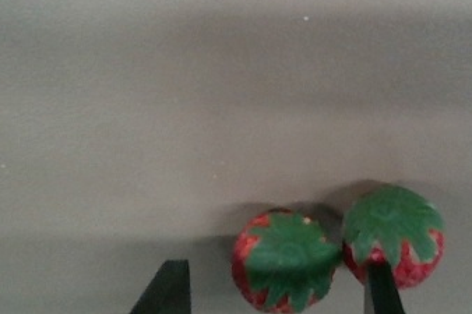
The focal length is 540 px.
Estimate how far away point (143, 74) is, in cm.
15.3
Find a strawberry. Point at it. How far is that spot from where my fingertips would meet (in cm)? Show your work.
Where the fingertips would meet: at (280, 290), depth ≈ 16.4 cm
Strawberry: at (394, 228), depth ≈ 15.9 cm
Forward = object depth − fingertip depth = 15.9 − 16.4 = -0.5 cm
Right of the fingertips ≈ 3.4 cm
Down from the fingertips ≈ -2.0 cm
Straight-line distance = √(forward² + right² + down²) = √((-0.5)² + 3.4² + (-2.0)²) = 4.0 cm
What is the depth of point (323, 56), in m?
0.157
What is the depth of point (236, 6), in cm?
15.0
